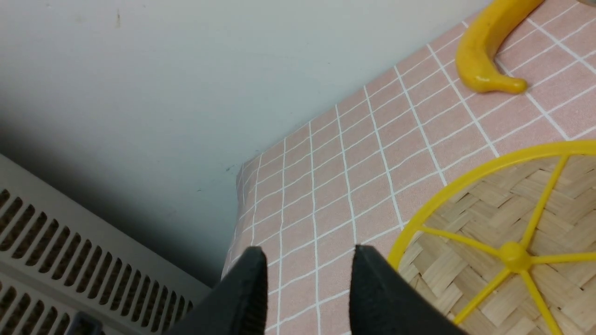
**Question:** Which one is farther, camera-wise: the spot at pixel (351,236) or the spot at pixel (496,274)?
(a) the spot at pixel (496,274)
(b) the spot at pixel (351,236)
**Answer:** (b) the spot at pixel (351,236)

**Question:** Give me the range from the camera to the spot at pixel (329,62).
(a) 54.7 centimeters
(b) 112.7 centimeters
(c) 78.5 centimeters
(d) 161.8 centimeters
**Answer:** (a) 54.7 centimeters

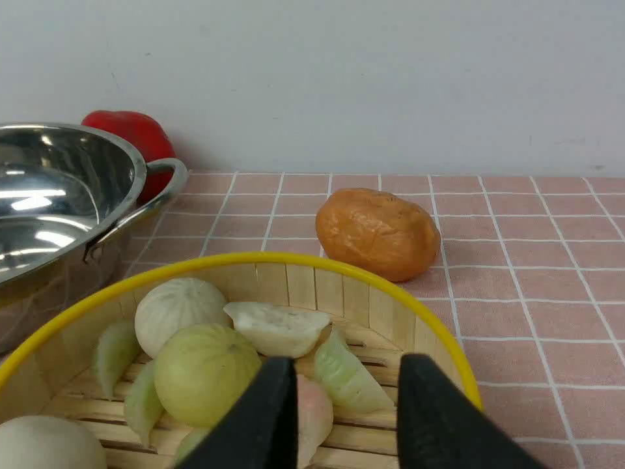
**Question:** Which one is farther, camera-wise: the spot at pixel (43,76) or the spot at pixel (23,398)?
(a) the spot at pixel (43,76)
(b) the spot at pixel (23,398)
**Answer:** (a) the spot at pixel (43,76)

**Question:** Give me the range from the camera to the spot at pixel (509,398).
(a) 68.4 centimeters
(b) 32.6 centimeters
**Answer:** (b) 32.6 centimeters

